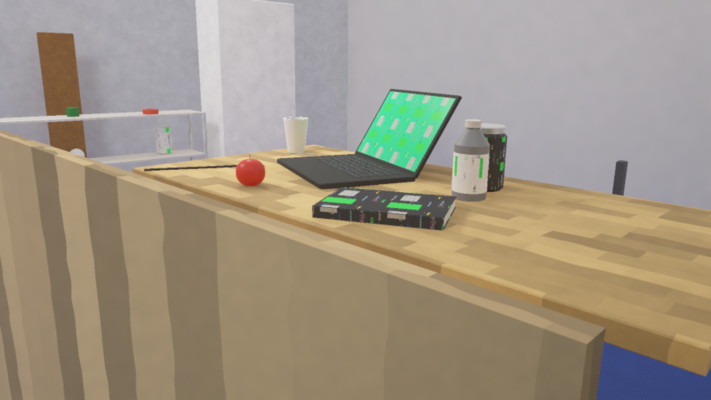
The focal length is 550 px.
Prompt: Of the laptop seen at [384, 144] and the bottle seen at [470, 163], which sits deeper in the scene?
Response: the laptop

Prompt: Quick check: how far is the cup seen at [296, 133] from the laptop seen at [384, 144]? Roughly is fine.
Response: 0.3 meters

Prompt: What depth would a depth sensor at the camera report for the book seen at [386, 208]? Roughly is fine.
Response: 0.9 meters

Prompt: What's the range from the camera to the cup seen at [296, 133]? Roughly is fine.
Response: 1.6 meters

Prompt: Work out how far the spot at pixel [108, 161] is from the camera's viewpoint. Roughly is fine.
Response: 2.2 meters

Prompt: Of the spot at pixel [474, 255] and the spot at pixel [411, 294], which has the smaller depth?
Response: the spot at pixel [411, 294]

